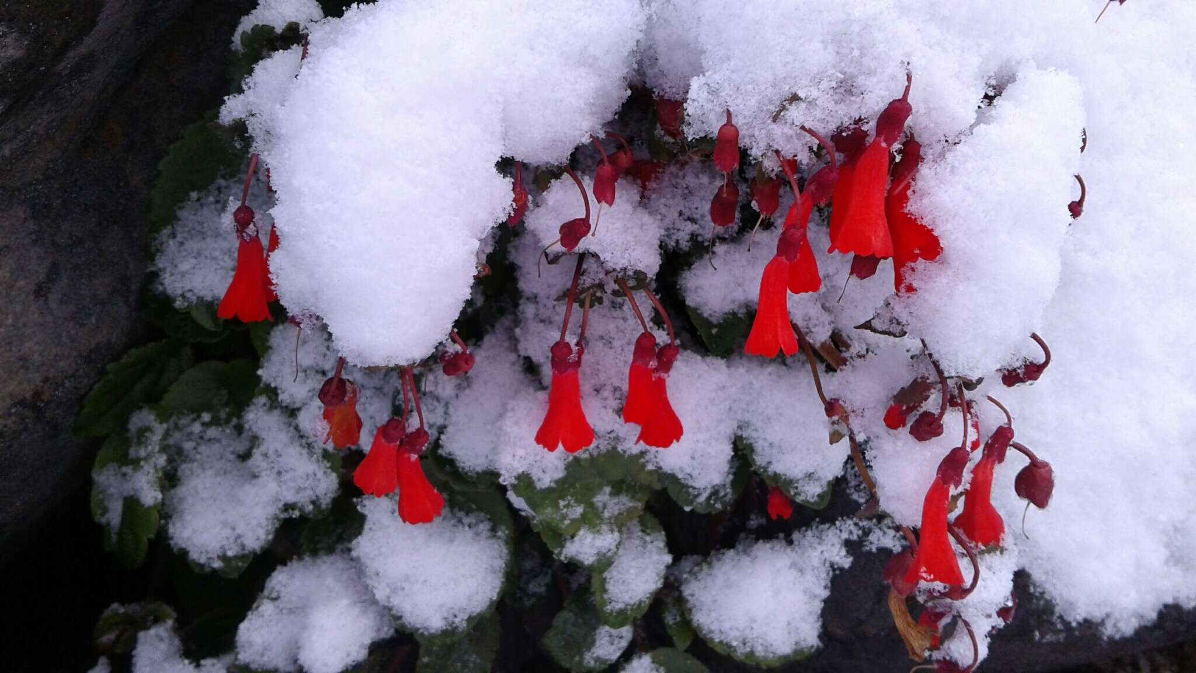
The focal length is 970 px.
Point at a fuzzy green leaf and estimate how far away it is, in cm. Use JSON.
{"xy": [131, 386], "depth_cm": 28.7}
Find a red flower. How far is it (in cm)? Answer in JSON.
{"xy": [868, 188], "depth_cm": 20.6}
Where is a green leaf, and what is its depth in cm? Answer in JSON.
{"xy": [191, 168], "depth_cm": 26.4}
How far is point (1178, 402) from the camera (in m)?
0.287
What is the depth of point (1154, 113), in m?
0.293
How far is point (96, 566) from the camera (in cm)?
33.1
